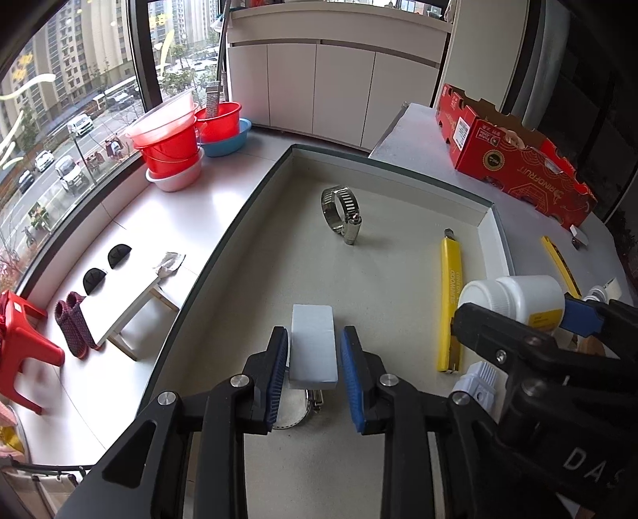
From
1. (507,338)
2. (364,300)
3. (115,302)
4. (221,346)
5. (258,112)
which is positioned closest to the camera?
(507,338)

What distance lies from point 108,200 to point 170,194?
360mm

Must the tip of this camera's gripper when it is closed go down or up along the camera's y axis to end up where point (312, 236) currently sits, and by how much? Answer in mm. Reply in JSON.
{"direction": "up", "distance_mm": 62}

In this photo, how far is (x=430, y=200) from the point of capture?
0.688 ft

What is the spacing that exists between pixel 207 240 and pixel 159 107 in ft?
2.445

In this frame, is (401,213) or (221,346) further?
(401,213)

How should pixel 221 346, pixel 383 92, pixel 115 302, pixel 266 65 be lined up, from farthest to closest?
pixel 266 65, pixel 383 92, pixel 115 302, pixel 221 346

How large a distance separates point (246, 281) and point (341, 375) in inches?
3.44

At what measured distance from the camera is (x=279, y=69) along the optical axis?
95.6 cm

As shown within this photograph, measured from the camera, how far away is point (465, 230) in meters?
0.208

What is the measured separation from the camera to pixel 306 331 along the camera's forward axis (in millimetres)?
124

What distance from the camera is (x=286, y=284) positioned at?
163 millimetres

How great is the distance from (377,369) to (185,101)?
1203 millimetres

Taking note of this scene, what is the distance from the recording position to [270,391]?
7.6 centimetres

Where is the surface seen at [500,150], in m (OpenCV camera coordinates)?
(0.250, -0.163, 0.224)

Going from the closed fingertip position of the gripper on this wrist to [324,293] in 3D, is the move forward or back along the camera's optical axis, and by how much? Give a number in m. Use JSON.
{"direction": "forward", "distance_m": 0.030}

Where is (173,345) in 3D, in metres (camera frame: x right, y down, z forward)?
(-0.071, 0.037, 0.107)

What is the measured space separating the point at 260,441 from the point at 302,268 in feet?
0.379

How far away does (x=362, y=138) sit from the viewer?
1.127m

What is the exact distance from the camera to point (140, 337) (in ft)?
2.136

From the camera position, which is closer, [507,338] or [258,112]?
[507,338]

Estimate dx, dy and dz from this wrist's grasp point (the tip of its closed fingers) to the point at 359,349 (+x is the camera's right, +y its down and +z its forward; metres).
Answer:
(0.020, -0.002, -0.032)

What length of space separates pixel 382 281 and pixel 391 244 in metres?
0.037

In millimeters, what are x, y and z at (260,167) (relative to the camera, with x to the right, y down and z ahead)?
(-269, -538, 1157)

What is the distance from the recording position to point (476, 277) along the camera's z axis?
177 millimetres

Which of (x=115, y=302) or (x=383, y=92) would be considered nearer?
(x=115, y=302)

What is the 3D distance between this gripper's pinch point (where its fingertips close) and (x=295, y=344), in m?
0.015
